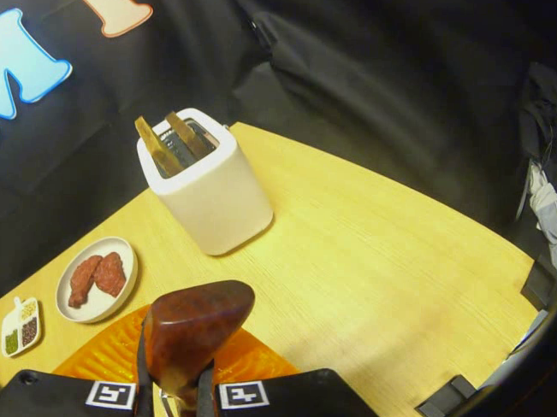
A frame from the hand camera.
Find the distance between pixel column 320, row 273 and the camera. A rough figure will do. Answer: 13 in from the camera.
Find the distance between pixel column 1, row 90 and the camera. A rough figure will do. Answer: 13 in from the camera.
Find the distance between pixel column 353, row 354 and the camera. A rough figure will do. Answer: 10 in from the camera.
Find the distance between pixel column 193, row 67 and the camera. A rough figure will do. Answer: 28 in from the camera.
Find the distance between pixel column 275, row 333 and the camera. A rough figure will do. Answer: 12 in from the camera.
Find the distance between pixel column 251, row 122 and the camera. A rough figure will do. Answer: 34 in from the camera.
